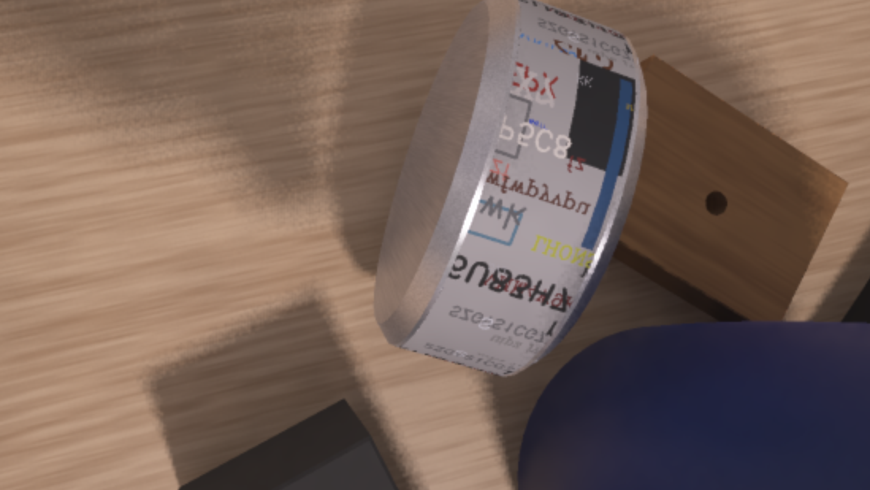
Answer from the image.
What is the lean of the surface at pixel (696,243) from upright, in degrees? 90 deg.
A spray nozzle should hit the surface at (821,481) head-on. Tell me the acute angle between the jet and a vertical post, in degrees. 90 deg.
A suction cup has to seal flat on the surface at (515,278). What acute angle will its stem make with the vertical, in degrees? 30 deg.
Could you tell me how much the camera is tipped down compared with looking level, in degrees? 77 deg.
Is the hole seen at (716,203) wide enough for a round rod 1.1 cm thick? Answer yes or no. No.
